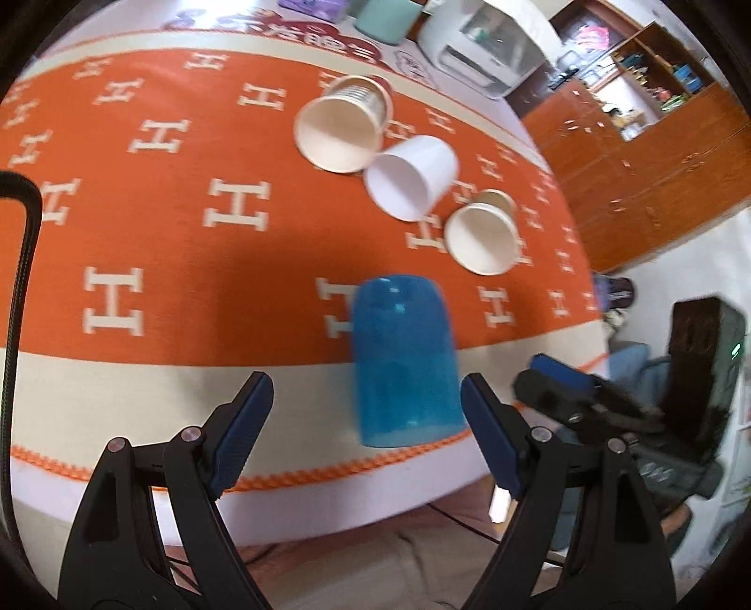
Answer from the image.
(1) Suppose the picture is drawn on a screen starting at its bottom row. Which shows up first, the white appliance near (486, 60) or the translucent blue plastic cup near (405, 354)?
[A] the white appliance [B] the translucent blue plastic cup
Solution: [B]
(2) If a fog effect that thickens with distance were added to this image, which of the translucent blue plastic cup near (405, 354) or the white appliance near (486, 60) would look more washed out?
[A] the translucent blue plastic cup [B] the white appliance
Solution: [B]
